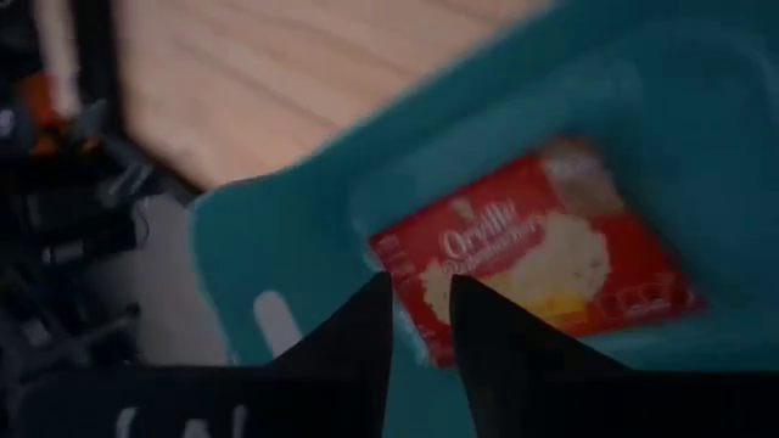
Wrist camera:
1. how far left or right do the fingers have to go to be in line with the red popcorn packet
Right: 7 centimeters.
2. How much more forward travel do the fingers need to be level with the red popcorn packet?
Roughly 10 centimeters.
